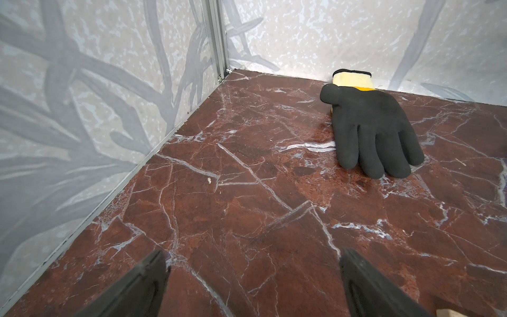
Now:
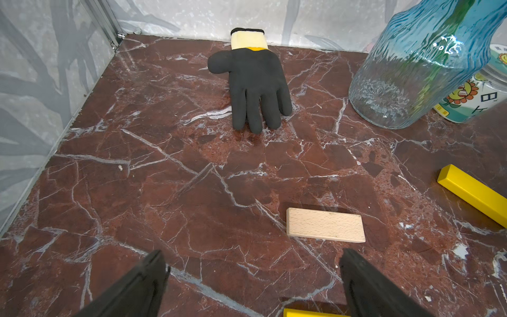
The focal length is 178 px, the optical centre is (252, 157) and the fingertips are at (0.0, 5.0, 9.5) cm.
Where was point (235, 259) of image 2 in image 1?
out of view
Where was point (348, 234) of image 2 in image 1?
out of view
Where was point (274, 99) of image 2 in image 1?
[396, 142]
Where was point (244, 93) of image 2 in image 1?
[355, 129]
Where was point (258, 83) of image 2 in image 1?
[374, 120]
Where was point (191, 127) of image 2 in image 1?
[287, 155]
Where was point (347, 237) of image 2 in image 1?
out of view
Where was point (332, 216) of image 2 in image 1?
out of view
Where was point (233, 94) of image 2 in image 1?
[338, 129]
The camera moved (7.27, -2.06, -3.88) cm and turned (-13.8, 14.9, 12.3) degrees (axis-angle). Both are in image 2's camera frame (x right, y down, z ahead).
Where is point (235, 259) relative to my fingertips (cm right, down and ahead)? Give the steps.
Same point in image 1: out of view, so can't triangulate
Depth by eye ≈ 20.3 cm
Right of the camera ≈ -1.9 cm
Down from the camera ≈ 10.8 cm
Offset = (right, down, depth) - fingertips = (-1.9, 10.8, 20.3) - (0.0, 5.0, 9.5) = (-1.9, 5.8, 10.8) cm
Between the fingers? no
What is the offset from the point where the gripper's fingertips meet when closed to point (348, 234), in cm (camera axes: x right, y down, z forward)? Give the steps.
Same point in image 1: out of view, so can't triangulate
Depth by eye ≈ 20.8 cm
Right of the camera ≈ 11.3 cm
Down from the camera ≈ 8.4 cm
Offset = (right, down, depth) - fingertips = (11.3, 8.4, 20.8) - (0.0, 5.0, 9.5) = (11.3, 3.4, 11.3) cm
Between the fingers? no
